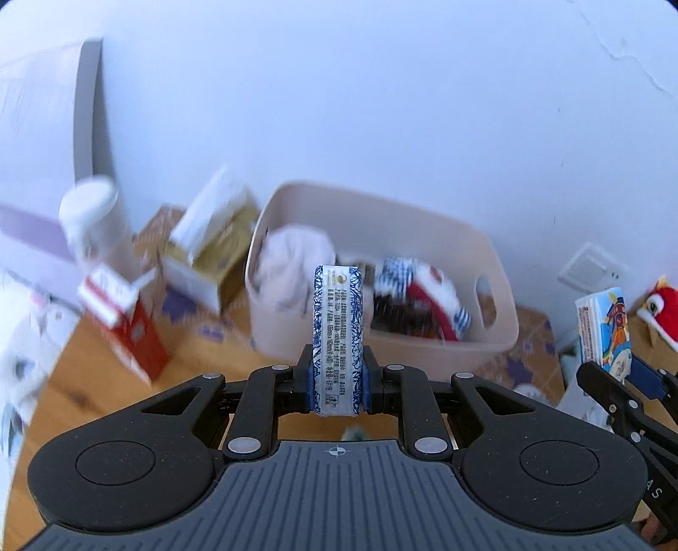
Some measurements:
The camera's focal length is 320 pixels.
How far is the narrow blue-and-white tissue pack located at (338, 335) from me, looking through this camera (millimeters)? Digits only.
118
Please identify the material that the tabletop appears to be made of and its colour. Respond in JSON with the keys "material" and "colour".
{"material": "wood", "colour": "light brown"}
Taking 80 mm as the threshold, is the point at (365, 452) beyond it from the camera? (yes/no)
No.
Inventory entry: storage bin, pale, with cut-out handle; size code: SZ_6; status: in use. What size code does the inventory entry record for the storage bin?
The size code recorded for the storage bin is SZ_6.
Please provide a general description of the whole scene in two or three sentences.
A dark gripper holds a narrow blue-and-white packet upright above a wooden surface. Behind it stands a pale bin containing soft items, with a tissue box, a red-and-white carton and a white-lidded container to its left. A pale wall with a crack and a socket or switch plate forms the background, and part of a second gripper holding a colourful packet is visible on the right.
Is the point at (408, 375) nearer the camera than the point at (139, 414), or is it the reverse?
point at (139, 414)
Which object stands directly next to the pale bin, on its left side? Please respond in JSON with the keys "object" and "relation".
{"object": "gold-coloured tissue box", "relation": "next to the pale bin, on its left"}
